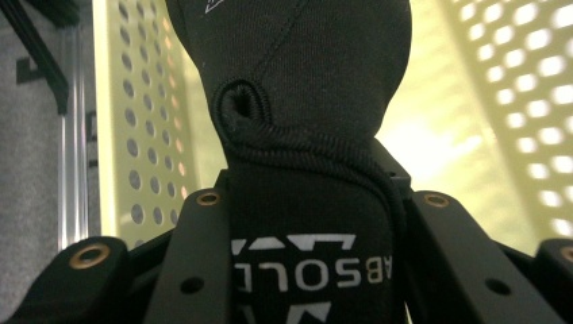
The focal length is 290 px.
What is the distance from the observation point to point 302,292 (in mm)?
61

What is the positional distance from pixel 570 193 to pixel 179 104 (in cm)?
22.1

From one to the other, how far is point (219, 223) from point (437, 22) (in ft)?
0.685

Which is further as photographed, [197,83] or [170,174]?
[197,83]

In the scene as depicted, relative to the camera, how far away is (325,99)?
7.1cm

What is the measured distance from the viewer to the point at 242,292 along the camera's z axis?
62 mm

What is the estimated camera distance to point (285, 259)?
62 millimetres

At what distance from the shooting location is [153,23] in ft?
0.597

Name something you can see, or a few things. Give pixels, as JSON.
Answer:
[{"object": "glove", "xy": [307, 128]}]

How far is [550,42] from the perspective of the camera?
138 millimetres

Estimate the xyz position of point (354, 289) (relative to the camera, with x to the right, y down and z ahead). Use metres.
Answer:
(0.015, 0.027, 0.062)

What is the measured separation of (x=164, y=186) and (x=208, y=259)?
0.102 meters

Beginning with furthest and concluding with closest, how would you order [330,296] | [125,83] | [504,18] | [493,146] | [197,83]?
1. [197,83]
2. [493,146]
3. [504,18]
4. [125,83]
5. [330,296]

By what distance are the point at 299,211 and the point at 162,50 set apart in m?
0.169

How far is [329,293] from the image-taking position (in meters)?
0.062

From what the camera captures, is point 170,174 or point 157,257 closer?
point 157,257

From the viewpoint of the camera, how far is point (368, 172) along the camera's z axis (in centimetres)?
6.8

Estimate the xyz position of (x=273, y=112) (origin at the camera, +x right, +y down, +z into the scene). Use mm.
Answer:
(-3, -12, 69)
